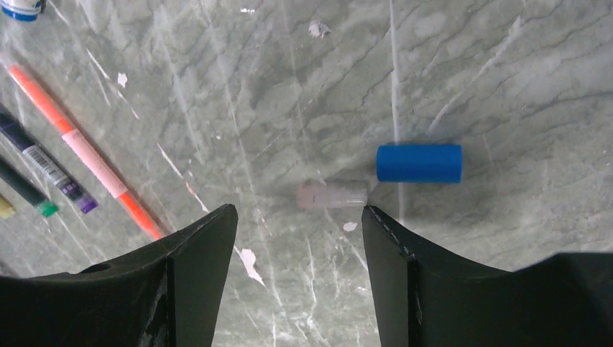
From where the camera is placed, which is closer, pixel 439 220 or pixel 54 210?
pixel 439 220

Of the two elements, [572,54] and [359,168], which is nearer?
[572,54]

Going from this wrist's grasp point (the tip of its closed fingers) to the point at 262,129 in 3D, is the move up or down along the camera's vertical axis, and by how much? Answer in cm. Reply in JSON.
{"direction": "up", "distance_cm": 3.9}

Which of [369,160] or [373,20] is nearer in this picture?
[373,20]

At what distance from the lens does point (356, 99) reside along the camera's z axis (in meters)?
0.127

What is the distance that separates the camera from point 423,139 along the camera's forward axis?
126 mm

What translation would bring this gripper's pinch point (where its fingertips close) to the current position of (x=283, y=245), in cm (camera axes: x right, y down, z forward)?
(-1.1, 2.5, 3.8)

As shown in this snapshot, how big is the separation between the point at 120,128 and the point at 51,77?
0.050 meters

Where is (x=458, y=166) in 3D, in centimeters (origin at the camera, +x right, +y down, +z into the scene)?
(5.3, -0.2, 11.3)

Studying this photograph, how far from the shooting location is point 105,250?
27.1 cm

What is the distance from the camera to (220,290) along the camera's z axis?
12.1 cm

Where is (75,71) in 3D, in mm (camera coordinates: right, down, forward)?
(-132, -56, 173)

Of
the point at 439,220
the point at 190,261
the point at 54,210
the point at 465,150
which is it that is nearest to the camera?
the point at 190,261

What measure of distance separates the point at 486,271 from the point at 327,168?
0.294 ft

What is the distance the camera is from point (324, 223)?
167 mm

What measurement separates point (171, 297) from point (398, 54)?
106 millimetres

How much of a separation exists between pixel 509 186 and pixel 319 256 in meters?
0.104

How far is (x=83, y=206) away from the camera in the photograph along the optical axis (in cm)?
23.0

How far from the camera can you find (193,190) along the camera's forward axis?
0.190 m

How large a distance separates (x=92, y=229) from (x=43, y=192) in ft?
0.163

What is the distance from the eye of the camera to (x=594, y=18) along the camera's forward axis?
9.0 centimetres

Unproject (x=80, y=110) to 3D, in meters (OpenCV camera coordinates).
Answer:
(-0.140, -0.037, 0.188)

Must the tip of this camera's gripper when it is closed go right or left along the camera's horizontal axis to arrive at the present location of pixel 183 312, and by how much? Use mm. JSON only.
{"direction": "left", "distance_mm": 31}

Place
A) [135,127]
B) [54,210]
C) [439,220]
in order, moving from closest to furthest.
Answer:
1. [439,220]
2. [135,127]
3. [54,210]

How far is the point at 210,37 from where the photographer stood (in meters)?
0.135

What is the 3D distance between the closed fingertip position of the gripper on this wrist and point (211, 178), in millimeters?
62
